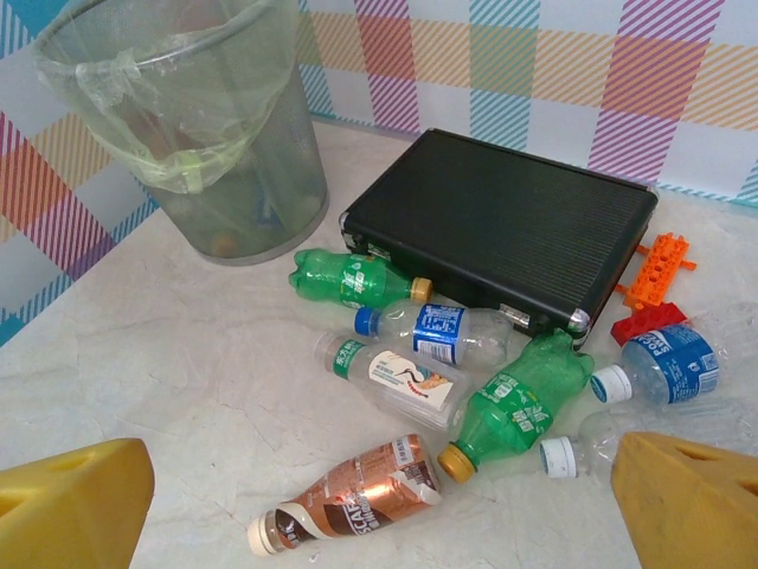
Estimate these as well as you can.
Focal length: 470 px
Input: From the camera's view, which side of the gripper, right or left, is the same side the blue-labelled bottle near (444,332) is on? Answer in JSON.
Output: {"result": "right"}
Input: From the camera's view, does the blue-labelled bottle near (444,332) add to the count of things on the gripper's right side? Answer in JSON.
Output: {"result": "yes"}
